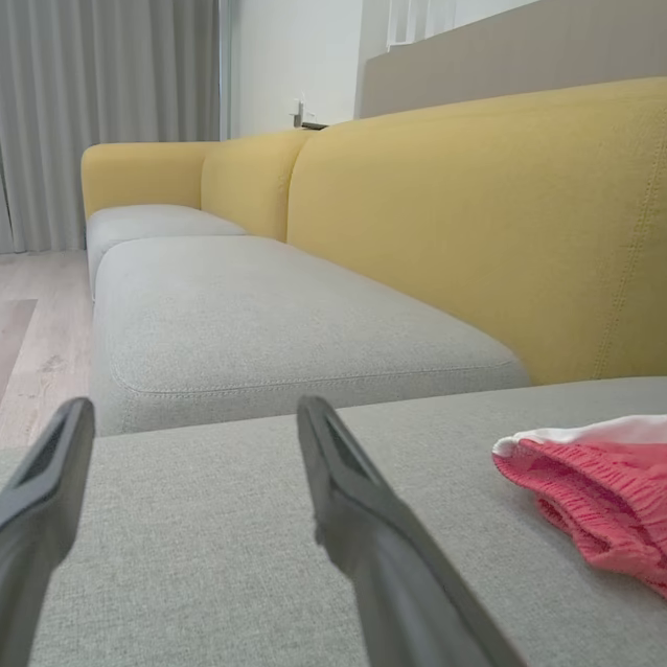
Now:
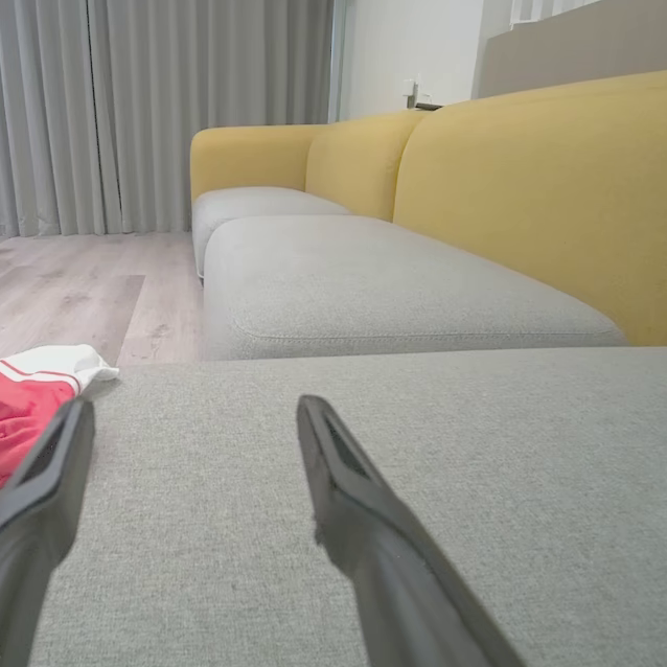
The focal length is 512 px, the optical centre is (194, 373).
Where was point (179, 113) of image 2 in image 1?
[68, 127]
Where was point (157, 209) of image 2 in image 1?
[51, 226]
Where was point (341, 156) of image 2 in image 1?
[234, 174]
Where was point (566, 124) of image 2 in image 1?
[449, 146]
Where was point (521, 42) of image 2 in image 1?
[398, 63]
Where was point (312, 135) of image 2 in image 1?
[204, 152]
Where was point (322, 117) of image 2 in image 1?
[214, 134]
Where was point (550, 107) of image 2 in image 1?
[432, 128]
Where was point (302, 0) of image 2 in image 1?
[188, 17]
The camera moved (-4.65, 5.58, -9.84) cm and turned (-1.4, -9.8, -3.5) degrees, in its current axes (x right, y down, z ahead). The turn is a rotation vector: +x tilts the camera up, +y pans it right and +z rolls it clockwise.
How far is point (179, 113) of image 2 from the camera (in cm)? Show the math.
In image 1: (68, 127)
Lens distortion: small
Without the rotation = (68, 127) rotated by (1.4, 9.8, 3.5) degrees = (172, 113)
Disparity in x = 172 - 179 = -7 px, too small to triangulate
Estimated depth ~ 345.2 cm
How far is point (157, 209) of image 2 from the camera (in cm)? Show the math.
In image 1: (51, 226)
Lens distortion: small
Without the rotation = (51, 226) rotated by (1.4, 9.8, 3.5) degrees = (150, 211)
Disparity in x = 150 - 157 = -7 px, too small to triangulate
Estimated depth ~ 368.3 cm
